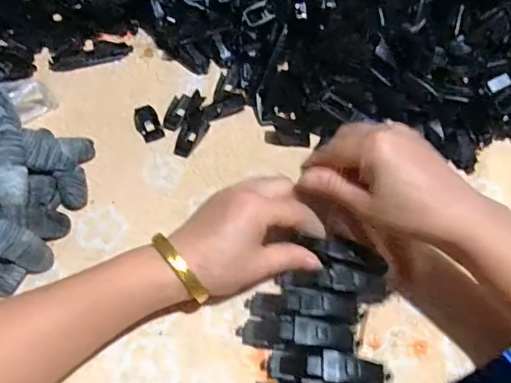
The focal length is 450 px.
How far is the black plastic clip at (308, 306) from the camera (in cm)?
31.7
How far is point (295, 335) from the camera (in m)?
0.298
